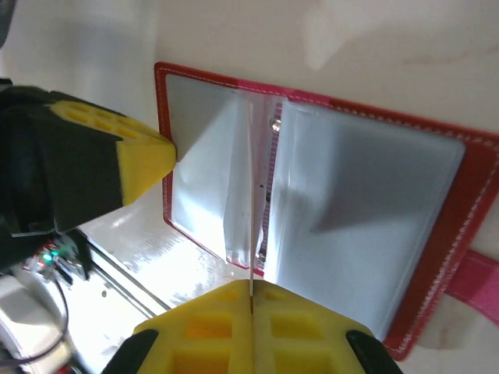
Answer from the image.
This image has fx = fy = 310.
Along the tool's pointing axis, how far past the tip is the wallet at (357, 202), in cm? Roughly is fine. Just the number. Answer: 3
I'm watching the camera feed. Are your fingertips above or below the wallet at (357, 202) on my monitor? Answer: below
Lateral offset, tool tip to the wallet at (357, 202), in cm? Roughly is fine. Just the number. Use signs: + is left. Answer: -4
